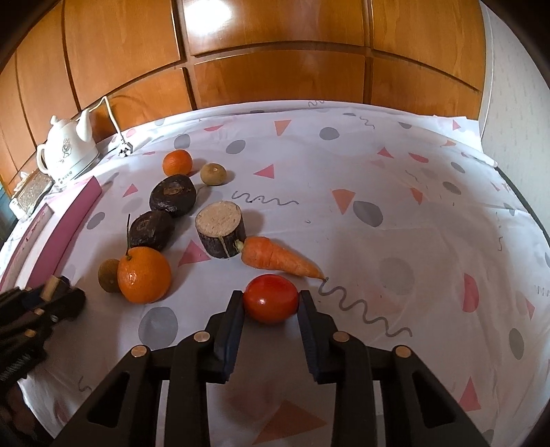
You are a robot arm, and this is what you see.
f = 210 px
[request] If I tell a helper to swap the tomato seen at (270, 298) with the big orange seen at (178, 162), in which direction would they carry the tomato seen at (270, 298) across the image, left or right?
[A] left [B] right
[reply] A
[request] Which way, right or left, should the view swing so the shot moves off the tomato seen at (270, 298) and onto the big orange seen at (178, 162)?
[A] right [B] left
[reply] B
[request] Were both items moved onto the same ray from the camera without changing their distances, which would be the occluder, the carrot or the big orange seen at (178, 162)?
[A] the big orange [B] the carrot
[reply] B
